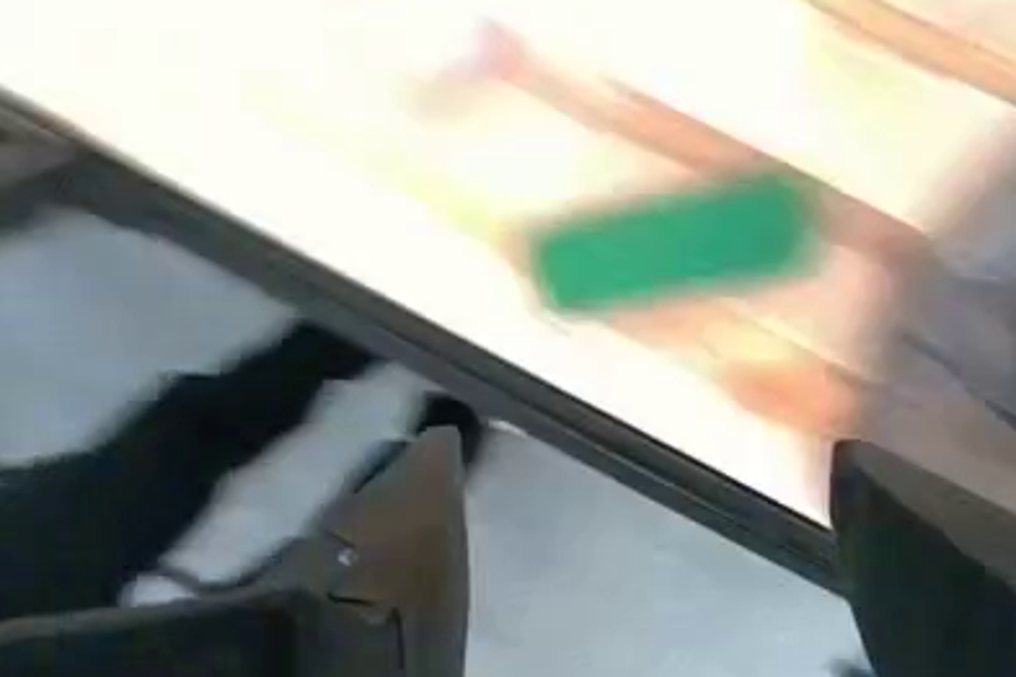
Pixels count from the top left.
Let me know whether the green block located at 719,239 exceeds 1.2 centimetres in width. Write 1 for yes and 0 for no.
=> 1
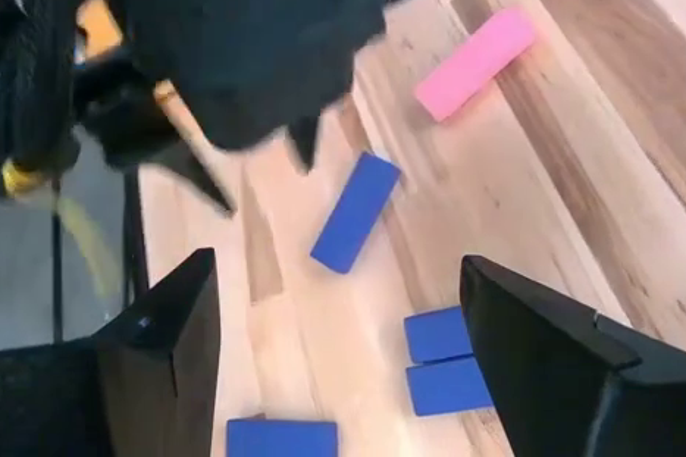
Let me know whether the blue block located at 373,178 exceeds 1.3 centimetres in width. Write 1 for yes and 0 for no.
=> 1
